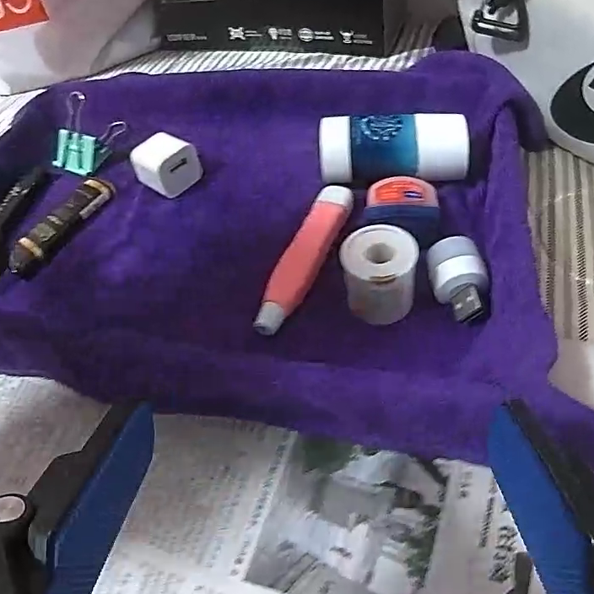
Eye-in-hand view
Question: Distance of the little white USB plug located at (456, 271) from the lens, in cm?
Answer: about 20.5 centimeters

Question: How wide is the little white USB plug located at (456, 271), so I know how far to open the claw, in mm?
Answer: about 24 millimeters

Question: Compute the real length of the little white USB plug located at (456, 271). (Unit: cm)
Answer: about 3.5 centimeters

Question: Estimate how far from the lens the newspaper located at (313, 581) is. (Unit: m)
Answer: about 0.154 meters

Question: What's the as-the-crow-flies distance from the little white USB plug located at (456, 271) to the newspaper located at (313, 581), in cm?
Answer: about 13.0 centimeters

